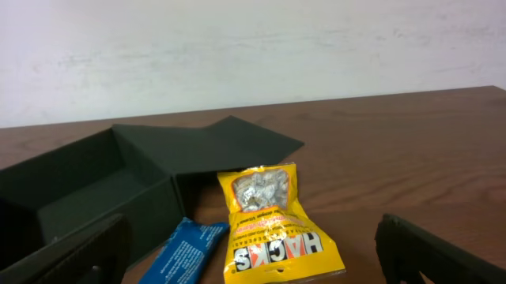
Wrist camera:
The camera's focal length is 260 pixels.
Question: Tracing a straight line with your finger from the yellow packet seen at column 281, row 251 toward the blue packet seen at column 182, row 259, do you move left or right?
[A] left
[B] right
Answer: A

Question: In the camera image, does the blue packet seen at column 182, row 259 fail to be on the gripper's right?
[A] no
[B] yes
Answer: B

